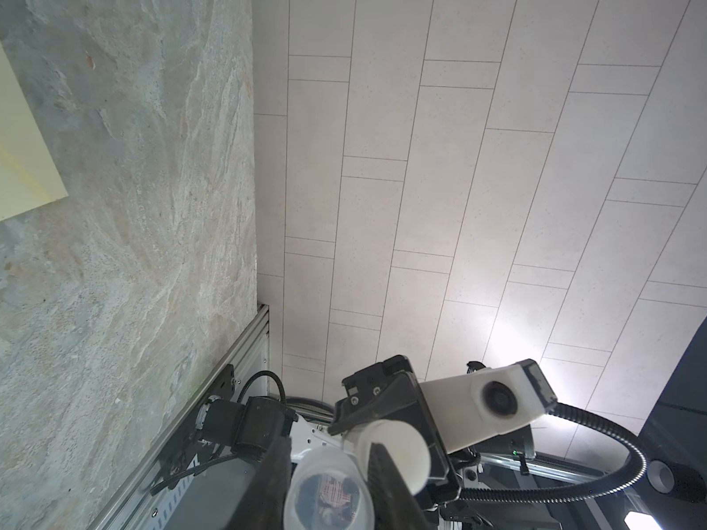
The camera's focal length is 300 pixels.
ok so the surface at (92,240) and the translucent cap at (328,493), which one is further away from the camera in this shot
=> The surface at (92,240).
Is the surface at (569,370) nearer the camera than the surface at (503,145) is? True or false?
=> False.
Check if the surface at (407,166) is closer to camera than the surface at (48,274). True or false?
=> False.
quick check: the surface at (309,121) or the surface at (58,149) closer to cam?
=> The surface at (58,149).
